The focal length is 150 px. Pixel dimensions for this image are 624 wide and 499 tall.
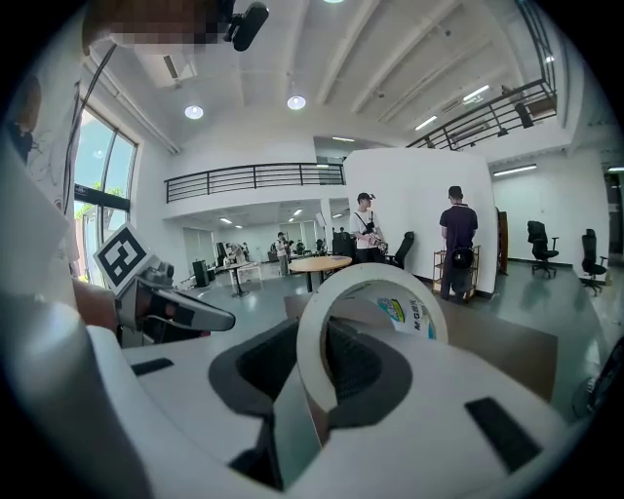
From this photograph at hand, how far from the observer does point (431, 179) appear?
6.931 ft

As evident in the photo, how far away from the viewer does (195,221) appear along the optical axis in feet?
16.894

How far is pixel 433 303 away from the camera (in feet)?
0.331

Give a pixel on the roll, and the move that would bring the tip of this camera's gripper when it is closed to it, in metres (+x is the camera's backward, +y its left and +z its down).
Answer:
[323, 322], offset (0.014, -0.015, -0.003)

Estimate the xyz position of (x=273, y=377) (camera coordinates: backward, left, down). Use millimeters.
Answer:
(-72, 23, 81)

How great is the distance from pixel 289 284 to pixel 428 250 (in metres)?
3.509

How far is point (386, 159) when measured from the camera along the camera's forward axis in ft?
9.941

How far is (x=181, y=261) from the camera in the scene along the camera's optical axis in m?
4.583

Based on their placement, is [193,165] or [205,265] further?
[205,265]

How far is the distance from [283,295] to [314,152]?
15.779 feet

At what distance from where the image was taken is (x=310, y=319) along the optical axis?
94mm

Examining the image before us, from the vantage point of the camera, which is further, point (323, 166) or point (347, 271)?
point (323, 166)

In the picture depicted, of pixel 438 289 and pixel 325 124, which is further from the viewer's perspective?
pixel 325 124

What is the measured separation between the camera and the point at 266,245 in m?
6.576

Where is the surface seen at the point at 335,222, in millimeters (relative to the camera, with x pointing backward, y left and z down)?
(-7826, -1348, -1338)

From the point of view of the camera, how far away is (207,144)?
12.645ft

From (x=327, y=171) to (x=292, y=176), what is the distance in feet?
4.393

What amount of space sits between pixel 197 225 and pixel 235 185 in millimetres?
2891
